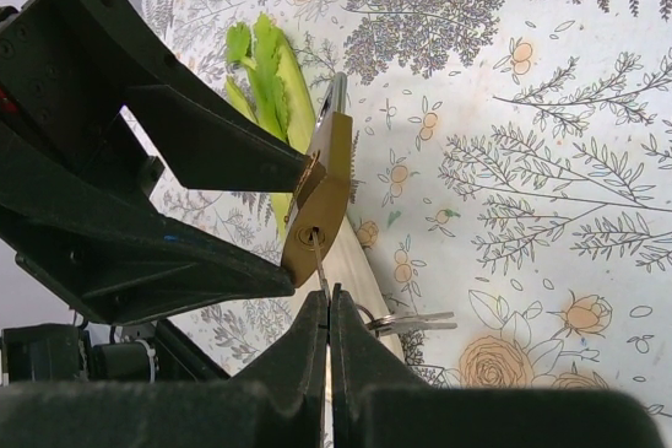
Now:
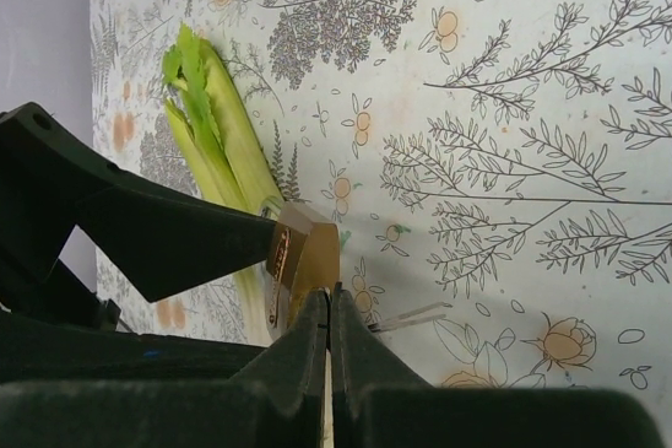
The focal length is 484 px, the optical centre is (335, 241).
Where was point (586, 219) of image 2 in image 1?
[618, 218]
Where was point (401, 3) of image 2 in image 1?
[483, 28]
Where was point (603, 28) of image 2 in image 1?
[654, 76]
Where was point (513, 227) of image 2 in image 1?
[554, 220]
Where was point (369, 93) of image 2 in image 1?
[440, 98]
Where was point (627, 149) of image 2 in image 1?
[659, 168]
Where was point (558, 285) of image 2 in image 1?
[586, 268]
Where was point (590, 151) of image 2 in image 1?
[629, 167]
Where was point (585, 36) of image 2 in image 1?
[638, 79]
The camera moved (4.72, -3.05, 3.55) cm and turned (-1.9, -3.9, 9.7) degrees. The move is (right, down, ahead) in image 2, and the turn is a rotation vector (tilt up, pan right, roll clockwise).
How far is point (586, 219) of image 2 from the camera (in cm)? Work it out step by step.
Match in image 1: (618, 218)
Lens distortion: small
Corrected for the turn = (618, 218) rotated by (1.9, 3.9, -9.7) degrees = (655, 148)
Parallax in y = 148 − 219 = -71 px
Pixels from centre = 148 − 241 = -93 px
Depth = (focal length × move down − pixels from centre × move ahead) ÷ parallax = (484 × (-3.05) − (-93) × 3.55) ÷ (-71) = (-1476.2 − (-330.15)) ÷ (-71) = -1146.05 ÷ (-71) = 16.1 cm
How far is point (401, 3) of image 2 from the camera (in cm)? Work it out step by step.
Match in image 1: (483, 28)
Lens distortion: small
Corrected for the turn = (483, 28) rotated by (1.9, 3.9, -9.7) degrees = (481, -22)
Parallax in x = 481 − 401 = 80 px
Pixels from centre = 481 − 335 = 146 px
Depth = (focal length × move right − pixels from centre × move ahead) ÷ parallax = (484 × 4.72 − 146 × 3.55) ÷ 80 = (2284.48 − 518.3) ÷ 80 = 1766.18 ÷ 80 = 22.1 cm
